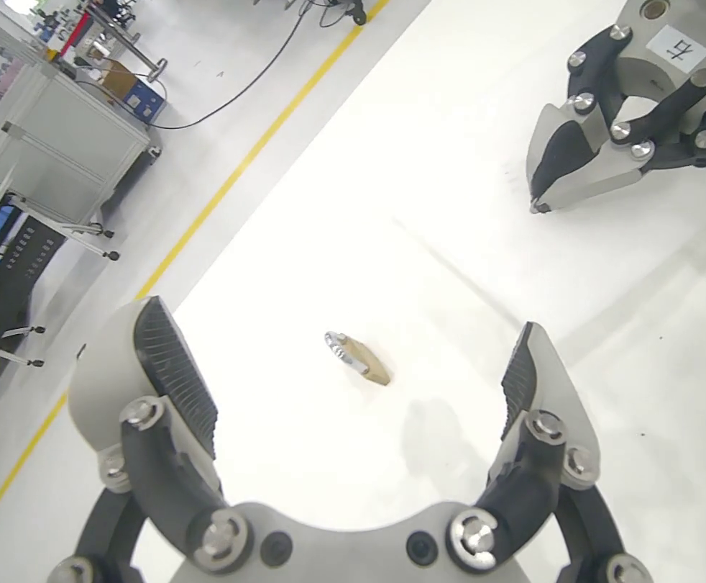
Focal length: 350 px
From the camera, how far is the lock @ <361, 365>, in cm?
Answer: Around 24.0 centimeters.
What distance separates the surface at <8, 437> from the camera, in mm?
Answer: Around 2344 millimeters.
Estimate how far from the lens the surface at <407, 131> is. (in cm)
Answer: Around 35.8 centimeters.
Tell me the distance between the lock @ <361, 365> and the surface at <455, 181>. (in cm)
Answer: Around 18.4 centimeters.
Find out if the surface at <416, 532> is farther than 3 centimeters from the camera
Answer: Yes.
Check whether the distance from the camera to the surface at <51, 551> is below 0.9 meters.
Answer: No.
